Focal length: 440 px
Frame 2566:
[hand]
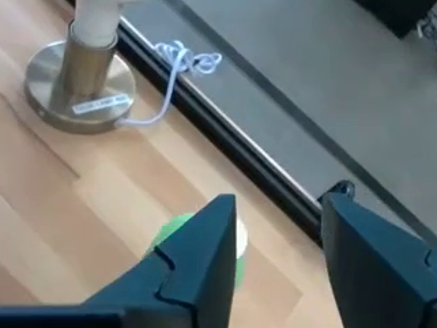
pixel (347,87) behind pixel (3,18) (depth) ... 1.6m
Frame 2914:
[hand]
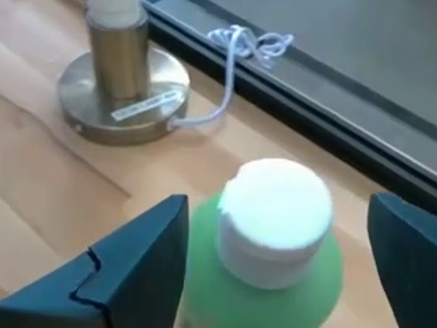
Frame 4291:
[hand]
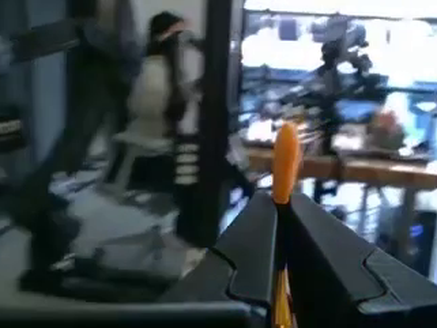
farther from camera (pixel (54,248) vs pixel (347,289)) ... pixel (54,248)
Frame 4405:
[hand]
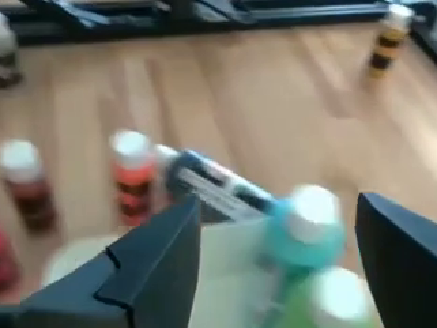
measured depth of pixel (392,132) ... 0.5m
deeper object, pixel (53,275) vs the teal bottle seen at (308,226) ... pixel (53,275)
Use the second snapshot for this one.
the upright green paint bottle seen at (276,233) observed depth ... 0.1m
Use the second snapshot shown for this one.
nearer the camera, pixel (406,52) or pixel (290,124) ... pixel (290,124)
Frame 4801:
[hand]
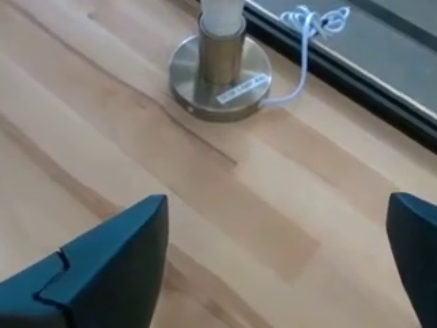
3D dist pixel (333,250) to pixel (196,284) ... 0.1m
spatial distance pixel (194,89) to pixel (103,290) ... 0.3m
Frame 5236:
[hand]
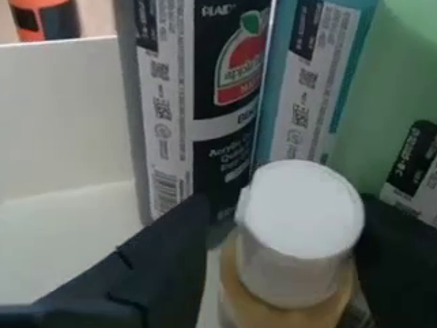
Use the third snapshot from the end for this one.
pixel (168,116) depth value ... 0.5m
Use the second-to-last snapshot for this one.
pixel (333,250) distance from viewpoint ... 0.4m
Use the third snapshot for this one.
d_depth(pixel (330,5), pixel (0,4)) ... 1.2m
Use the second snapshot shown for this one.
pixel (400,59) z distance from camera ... 1.8m
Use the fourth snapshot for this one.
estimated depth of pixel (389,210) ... 0.1m
